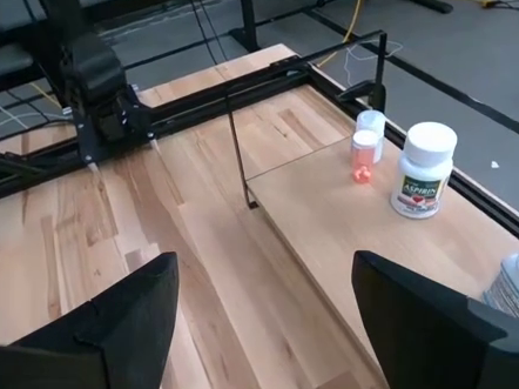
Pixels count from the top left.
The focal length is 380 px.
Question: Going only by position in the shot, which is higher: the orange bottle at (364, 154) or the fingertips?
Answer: the orange bottle at (364, 154)

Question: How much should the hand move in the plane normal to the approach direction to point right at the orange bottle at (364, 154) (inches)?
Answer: right: 5.4; down: 1.9

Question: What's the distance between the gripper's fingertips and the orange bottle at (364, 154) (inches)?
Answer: 14.4

